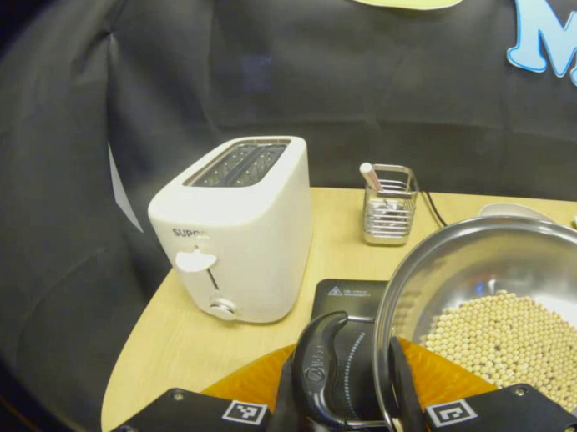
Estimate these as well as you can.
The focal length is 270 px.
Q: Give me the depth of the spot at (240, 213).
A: ~0.214 meters
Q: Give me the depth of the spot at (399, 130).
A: ~0.506 meters
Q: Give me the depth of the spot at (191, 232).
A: ~0.221 meters
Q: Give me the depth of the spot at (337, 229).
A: ~0.465 meters
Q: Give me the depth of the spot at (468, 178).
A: ~0.535 meters
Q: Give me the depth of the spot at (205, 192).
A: ~0.246 meters
